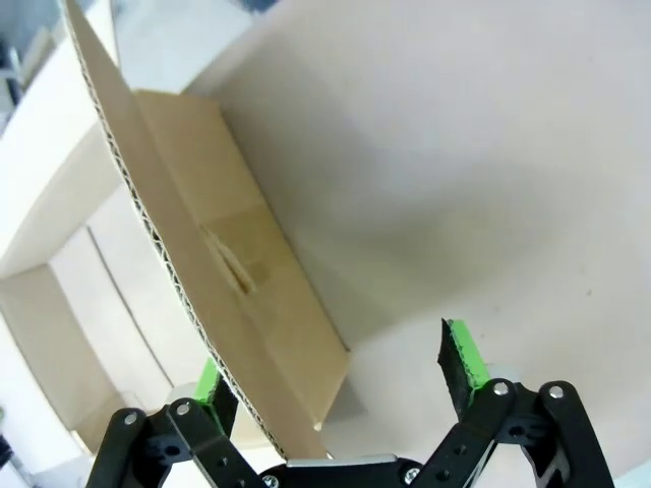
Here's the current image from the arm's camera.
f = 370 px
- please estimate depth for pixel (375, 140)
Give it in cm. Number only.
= 27.0
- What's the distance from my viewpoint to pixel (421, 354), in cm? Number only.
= 30.1
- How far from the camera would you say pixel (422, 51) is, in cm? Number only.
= 24.2
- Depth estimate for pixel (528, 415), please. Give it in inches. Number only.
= 3.5
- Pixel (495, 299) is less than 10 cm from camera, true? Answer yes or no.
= No
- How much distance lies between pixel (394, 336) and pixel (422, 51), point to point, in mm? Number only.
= 229
